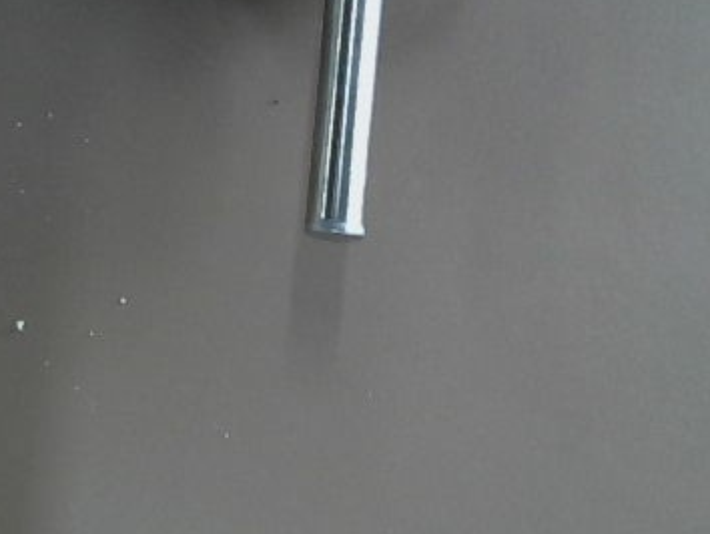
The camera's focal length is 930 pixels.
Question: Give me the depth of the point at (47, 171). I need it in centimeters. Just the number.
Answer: 32.5

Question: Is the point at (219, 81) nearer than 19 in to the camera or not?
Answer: Yep

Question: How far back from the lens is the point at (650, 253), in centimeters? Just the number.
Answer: 36.0

